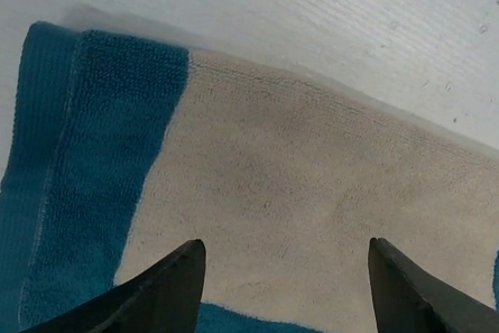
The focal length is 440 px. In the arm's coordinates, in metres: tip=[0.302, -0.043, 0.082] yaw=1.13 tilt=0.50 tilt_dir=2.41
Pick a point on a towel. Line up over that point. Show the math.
Towel: at (151, 146)
Where the gripper would land: (271, 171)
Offset right in the picture ≈ -0.052 m
Offset up in the picture ≈ 0.019 m
Picture right, in the arm's axes = (cos(yaw), sin(yaw)) = (cos(1.13), sin(1.13)) = (0.427, 0.904)
Picture up, in the arm's axes = (-sin(yaw), cos(yaw)) = (-0.904, 0.427)
Move = offset right × picture right + offset up × picture up = -0.052 × (0.427, 0.904) + 0.019 × (-0.904, 0.427) = (-0.039, -0.039) m
Goal = tip + move = (0.302, -0.043) + (-0.039, -0.039) = (0.263, -0.082) m
Distance to move = √((-0.039)² + (-0.039)²) = 0.055 m
Lined up already (within 0.02 m)? 0.055 ≥ 0.02, so no
